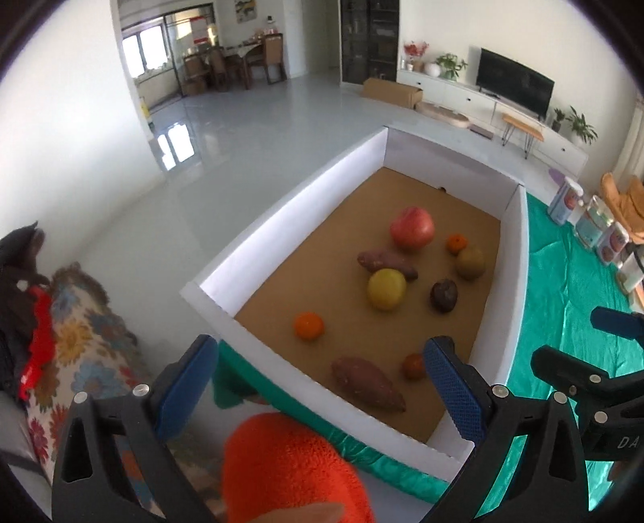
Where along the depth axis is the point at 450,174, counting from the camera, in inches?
I'd say 16.3 inches.
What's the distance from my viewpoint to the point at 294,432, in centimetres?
I'd say 21.8 centimetres.
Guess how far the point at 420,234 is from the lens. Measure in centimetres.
Looks like 32.1 centimetres.
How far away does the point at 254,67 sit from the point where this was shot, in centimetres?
About 288.1 centimetres.
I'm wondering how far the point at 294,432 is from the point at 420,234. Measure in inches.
11.5 inches
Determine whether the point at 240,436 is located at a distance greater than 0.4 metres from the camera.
No.
